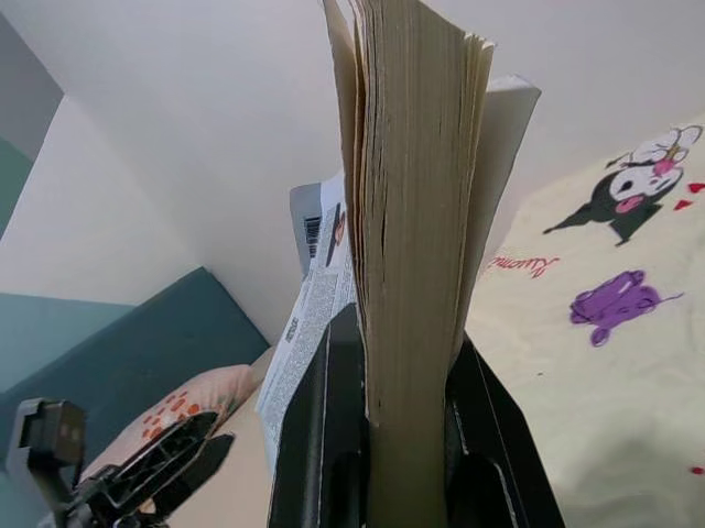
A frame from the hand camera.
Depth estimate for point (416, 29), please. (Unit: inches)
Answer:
2.6 inches
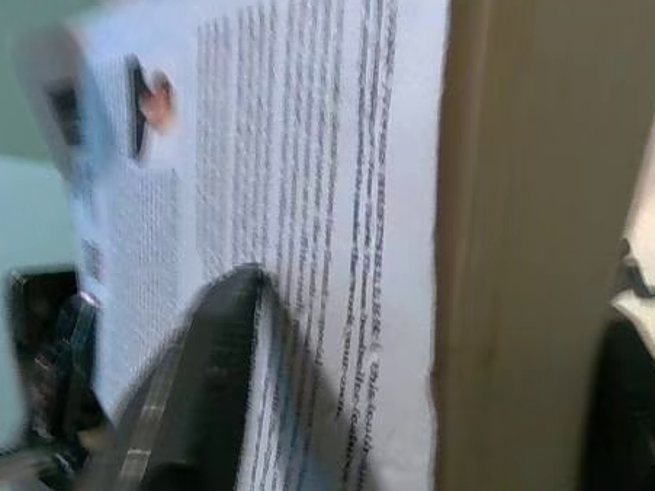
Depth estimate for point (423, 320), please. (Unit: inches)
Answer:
2.8 inches
